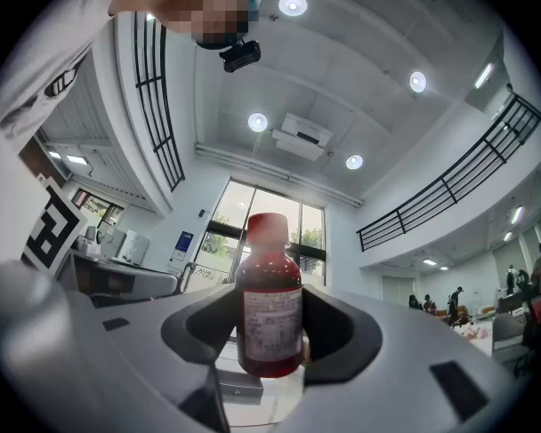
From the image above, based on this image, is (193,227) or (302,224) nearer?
(193,227)

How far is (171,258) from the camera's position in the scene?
248.3 cm

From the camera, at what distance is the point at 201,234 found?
3016 millimetres

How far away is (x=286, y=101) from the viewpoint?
3220 millimetres

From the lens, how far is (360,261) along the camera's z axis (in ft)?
12.420

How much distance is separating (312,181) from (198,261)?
4.059 m

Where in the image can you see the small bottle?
[269, 308]

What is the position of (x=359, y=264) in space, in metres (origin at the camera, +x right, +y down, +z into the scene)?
(2.857, 1.540, 3.742)

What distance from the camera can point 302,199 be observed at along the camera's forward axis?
4702 millimetres

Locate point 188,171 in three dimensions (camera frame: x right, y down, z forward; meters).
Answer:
(-2.562, -1.426, 3.688)

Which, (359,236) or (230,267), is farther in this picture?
(359,236)

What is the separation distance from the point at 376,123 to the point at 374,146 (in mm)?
830

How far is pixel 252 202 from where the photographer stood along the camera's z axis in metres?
4.135

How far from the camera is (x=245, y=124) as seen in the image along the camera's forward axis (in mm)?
3870

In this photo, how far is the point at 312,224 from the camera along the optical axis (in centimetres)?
441.5

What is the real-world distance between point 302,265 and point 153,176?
4145 mm

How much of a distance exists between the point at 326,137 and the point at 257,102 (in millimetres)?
2273
